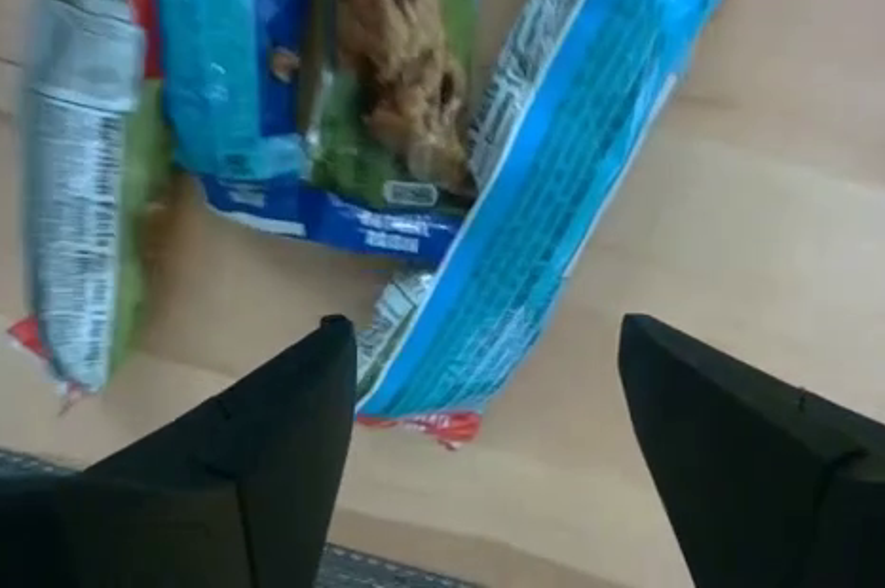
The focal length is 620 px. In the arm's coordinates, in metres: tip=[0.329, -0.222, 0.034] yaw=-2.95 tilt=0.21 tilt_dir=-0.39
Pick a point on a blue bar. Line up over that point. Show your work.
Blue bar: pixel (536, 190)
Where the gripper would land: (512, 309)
Error right in the picture: about 0.004 m
Error up in the picture: about 0.025 m
Picture right, in the arm's axes = (cos(yaw), sin(yaw)) = (cos(-2.95), sin(-2.95)) = (-0.982, -0.190)
Picture up, in the arm's axes = (-sin(yaw), cos(yaw)) = (0.190, -0.982)
Move = error right * picture right + error up * picture up = 0.004 * (-0.982, -0.190) + 0.025 * (0.190, -0.982) = (0.001, -0.025) m
Target = tip + move = (0.329, -0.222) + (0.001, -0.025) = (0.330, -0.247) m
Distance to move = sqrt(0.001^2 + (-0.025)^2) = 0.025 m
Lined up to begin with (within 0.02 m)? 0.025 >= 0.02, so no
